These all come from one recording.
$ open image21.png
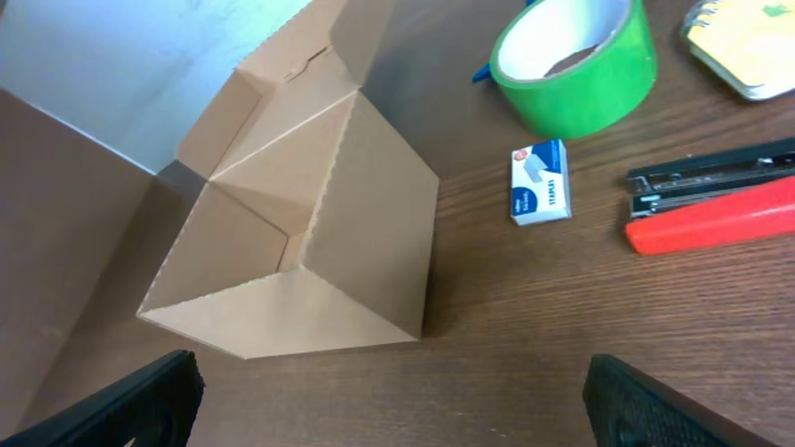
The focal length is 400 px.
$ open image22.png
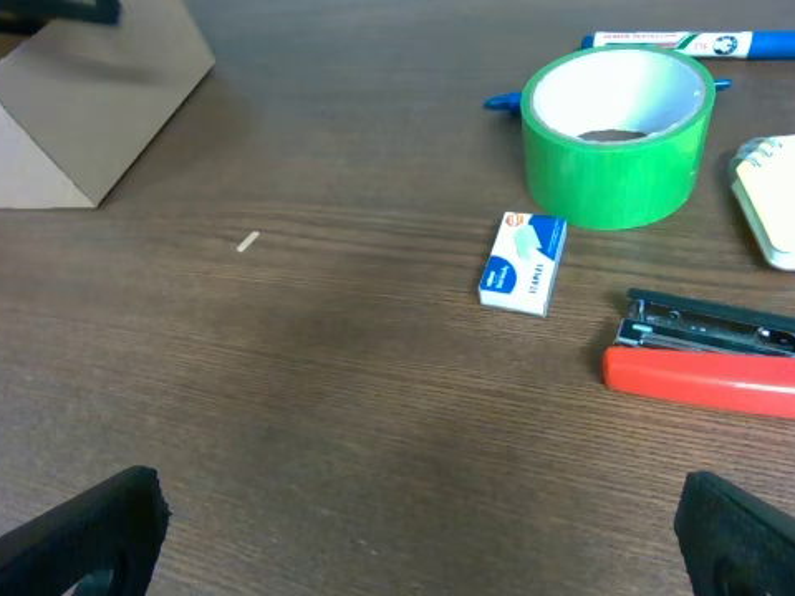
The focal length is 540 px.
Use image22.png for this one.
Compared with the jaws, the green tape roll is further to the right in the image.
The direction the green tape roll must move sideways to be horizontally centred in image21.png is left.
